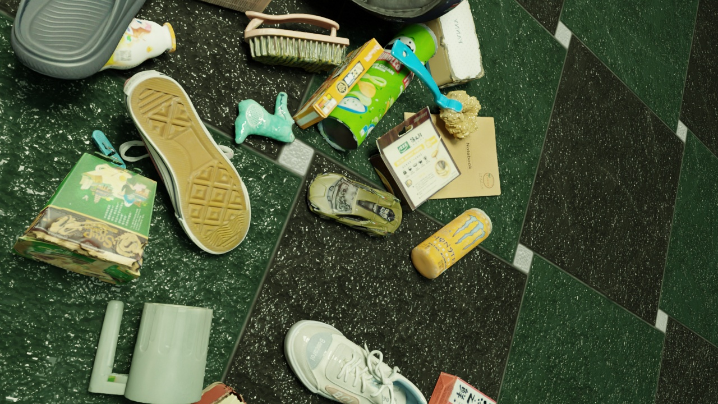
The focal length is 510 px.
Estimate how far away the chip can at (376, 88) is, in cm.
79.0
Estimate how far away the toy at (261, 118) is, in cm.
71.0
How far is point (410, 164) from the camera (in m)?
0.788
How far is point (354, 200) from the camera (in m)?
0.747
